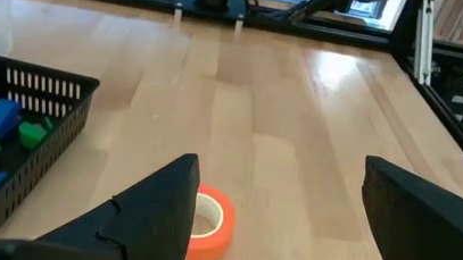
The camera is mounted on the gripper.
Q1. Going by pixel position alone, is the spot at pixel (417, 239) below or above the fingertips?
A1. The spot at pixel (417, 239) appears below the fingertips in the photo.

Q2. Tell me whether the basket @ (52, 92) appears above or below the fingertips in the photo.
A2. In the photo, the basket @ (52, 92) is above the fingertips.

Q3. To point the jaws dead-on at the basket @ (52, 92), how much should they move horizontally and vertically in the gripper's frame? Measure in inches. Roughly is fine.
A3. Move 8 inches left and 2 inches down.

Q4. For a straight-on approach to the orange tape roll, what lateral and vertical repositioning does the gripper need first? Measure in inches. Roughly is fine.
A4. Adjust 1 inch left and 5 inches down.

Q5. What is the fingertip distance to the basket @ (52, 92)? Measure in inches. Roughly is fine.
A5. About 12 inches from the basket @ (52, 92).

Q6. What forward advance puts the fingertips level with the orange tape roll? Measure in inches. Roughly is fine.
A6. The orange tape roll: 5 inches.

